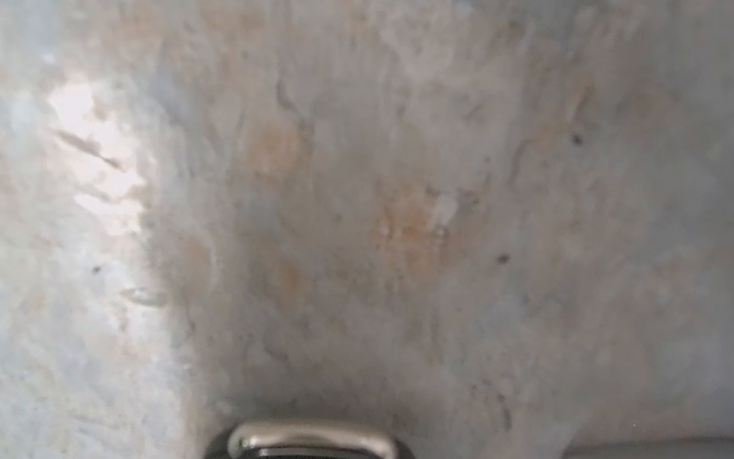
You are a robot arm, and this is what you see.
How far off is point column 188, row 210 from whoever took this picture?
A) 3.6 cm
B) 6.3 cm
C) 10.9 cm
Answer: B) 6.3 cm
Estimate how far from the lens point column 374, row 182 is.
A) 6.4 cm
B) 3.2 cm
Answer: A) 6.4 cm
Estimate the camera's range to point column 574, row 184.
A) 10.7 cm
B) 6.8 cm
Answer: B) 6.8 cm
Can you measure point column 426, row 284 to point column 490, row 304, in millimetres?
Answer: 10 mm.
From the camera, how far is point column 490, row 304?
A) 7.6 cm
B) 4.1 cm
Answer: A) 7.6 cm
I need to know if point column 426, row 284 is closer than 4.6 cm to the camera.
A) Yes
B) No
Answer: B) No
